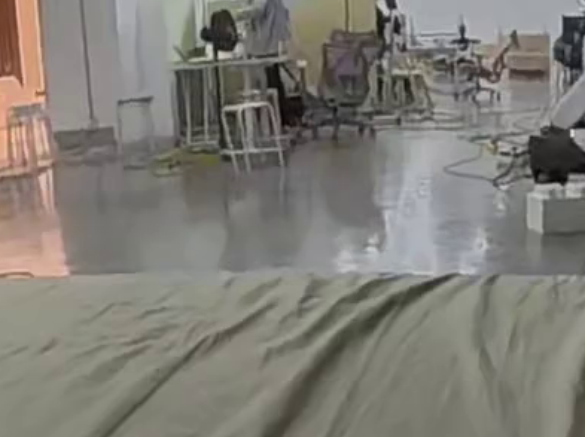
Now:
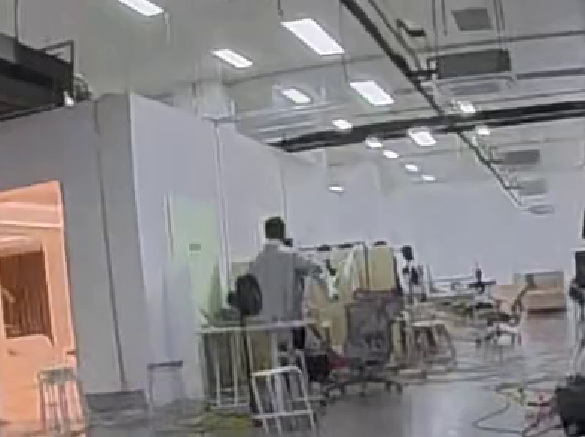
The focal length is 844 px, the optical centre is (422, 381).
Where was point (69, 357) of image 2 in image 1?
[37, 96]
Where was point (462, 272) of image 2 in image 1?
[445, 28]
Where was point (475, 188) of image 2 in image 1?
out of view
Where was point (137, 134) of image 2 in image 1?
out of view
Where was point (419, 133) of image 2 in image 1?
out of view
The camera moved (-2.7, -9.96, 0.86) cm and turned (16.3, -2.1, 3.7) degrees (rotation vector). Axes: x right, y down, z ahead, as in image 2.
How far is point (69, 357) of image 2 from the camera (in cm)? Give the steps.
In image 1: (37, 96)
Lens distortion: too large to triangulate
Depth ~ 760.2 cm
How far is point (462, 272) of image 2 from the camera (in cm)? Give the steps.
In image 1: (445, 28)
Lens distortion: too large to triangulate
Depth ~ 777.3 cm
